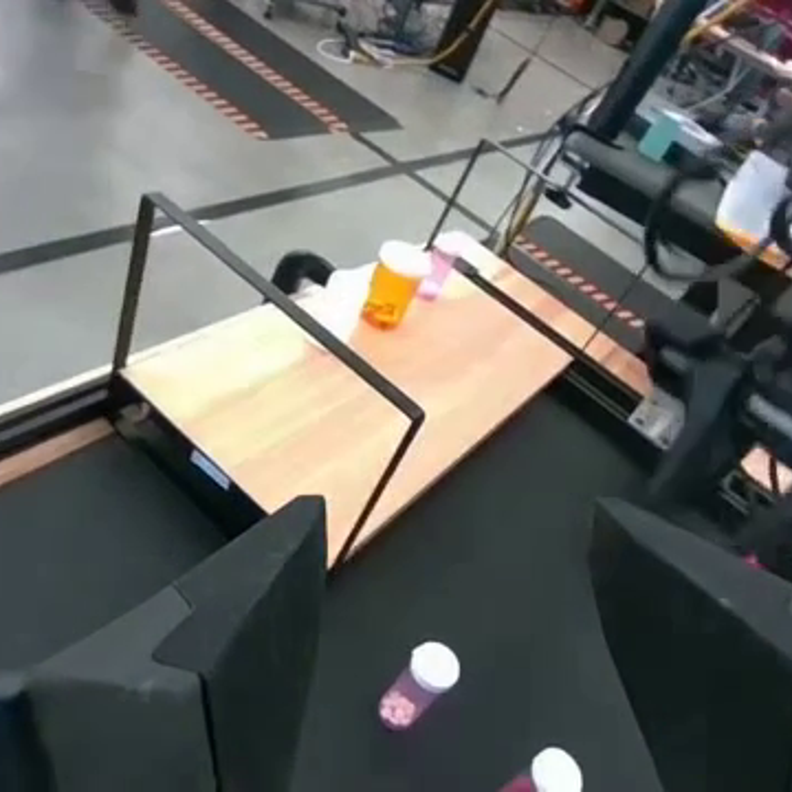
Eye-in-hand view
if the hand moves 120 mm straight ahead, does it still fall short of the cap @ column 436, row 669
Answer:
yes
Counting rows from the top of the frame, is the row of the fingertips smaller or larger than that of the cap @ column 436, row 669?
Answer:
smaller
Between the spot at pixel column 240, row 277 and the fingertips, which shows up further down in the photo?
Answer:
the fingertips
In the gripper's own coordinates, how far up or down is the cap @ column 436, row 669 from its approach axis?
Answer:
down: 211 mm
